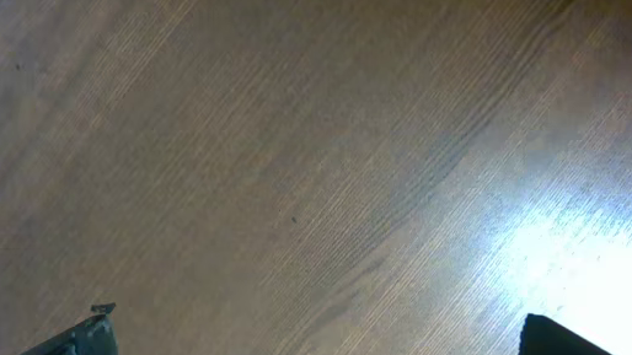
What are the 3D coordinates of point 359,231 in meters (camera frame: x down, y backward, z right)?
(0.048, -0.352, 0.038)

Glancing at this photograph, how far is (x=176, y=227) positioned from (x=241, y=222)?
0.190 ft

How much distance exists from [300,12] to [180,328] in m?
0.30

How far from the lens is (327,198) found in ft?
1.16

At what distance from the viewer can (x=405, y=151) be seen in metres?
0.36

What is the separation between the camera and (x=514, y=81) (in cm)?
36.3

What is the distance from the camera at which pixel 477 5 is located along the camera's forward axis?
1.204 ft

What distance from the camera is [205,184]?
0.35m

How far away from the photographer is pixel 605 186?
35.9 centimetres

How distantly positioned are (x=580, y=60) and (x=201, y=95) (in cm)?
34.3

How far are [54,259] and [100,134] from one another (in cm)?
11.9

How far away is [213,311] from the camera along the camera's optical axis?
345 mm

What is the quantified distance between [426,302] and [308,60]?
0.24 meters

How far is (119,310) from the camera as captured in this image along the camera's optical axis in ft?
1.12

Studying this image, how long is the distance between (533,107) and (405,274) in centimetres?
18.9

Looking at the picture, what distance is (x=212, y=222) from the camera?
0.35m

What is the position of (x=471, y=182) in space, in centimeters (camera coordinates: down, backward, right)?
(0.5, -35.7, 13.8)

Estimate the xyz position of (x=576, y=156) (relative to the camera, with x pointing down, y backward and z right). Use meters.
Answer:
(-0.018, -0.360, 0.233)
